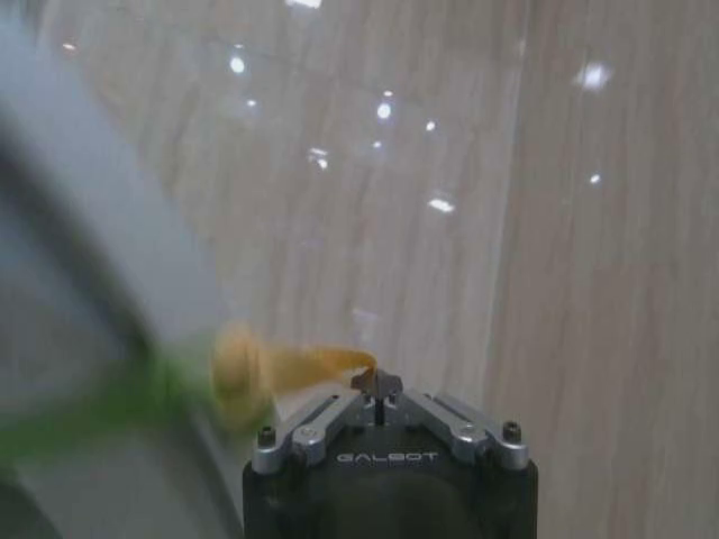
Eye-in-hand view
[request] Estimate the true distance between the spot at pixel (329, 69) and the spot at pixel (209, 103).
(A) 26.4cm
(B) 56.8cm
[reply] A
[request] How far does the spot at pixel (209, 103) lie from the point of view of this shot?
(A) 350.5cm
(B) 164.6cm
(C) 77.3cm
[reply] C
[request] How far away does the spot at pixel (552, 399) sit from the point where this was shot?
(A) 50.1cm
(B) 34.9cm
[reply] A
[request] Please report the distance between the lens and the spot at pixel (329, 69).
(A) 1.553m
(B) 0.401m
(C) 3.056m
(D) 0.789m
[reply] D
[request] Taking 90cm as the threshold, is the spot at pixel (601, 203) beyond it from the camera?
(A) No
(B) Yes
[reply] A
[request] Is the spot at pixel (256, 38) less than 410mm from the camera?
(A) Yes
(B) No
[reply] B
